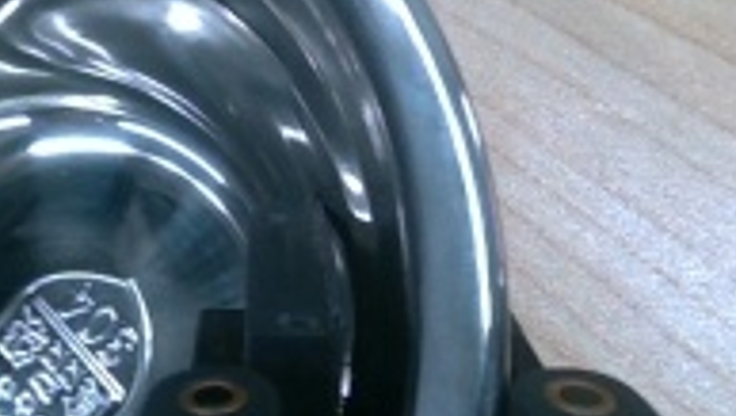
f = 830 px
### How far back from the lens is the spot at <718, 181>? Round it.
Looks like 4 inches.

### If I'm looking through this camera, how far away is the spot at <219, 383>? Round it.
Approximately 3 inches.

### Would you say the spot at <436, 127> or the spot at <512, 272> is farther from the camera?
Looks like the spot at <512, 272>.

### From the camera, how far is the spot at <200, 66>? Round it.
Roughly 4 inches.

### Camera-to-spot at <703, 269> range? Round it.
Looks like 4 inches.

